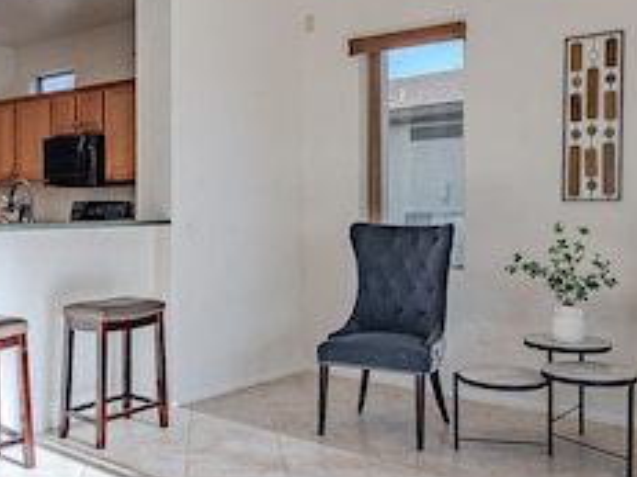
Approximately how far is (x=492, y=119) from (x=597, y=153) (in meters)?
0.63

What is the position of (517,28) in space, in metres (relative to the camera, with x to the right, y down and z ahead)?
(1.10, -1.18, 4.47)

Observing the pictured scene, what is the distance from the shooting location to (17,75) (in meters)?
7.39

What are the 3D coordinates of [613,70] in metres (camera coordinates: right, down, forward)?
(1.51, -0.88, 4.16)

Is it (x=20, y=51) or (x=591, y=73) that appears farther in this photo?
(x=20, y=51)

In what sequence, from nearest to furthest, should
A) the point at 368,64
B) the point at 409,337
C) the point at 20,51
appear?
the point at 409,337, the point at 368,64, the point at 20,51

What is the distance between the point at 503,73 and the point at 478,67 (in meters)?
0.16

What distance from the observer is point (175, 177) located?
4.42 m

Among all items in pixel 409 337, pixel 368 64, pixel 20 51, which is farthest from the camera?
pixel 20 51

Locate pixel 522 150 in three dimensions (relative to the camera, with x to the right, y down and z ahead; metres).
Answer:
(1.13, -0.50, 4.50)

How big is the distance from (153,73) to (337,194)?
1479 millimetres

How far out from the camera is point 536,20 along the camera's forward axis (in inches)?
173

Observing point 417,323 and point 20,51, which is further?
point 20,51

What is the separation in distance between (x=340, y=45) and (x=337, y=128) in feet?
1.78

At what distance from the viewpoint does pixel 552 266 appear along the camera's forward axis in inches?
170

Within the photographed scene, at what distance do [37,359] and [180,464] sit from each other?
101 cm

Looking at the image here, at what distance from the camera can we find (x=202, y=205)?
460 cm

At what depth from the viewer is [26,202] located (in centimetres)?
677

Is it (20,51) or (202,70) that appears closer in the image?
(202,70)

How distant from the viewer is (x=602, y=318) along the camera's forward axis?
4.26 m

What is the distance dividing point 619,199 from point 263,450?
2.20 m

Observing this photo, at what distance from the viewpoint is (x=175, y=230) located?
14.6ft

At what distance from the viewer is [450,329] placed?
482cm
